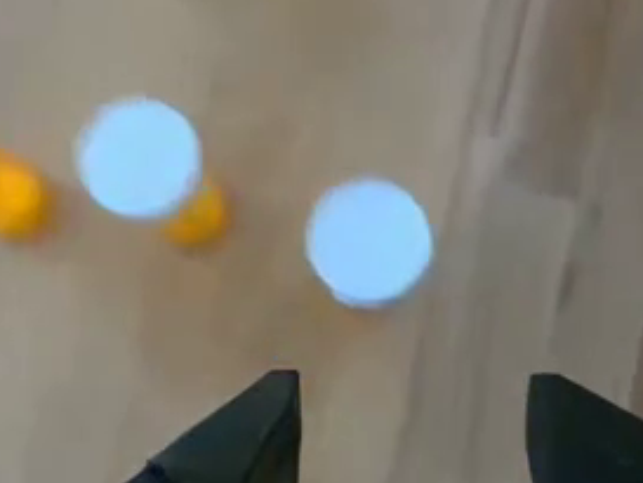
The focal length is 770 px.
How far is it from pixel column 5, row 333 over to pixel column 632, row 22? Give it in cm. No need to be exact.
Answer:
33
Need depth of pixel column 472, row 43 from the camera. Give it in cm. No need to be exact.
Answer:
24
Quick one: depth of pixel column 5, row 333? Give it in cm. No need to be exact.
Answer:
23
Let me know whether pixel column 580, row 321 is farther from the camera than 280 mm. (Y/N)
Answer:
Y
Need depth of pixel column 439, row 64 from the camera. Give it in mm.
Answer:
235
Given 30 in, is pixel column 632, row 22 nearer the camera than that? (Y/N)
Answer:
Y
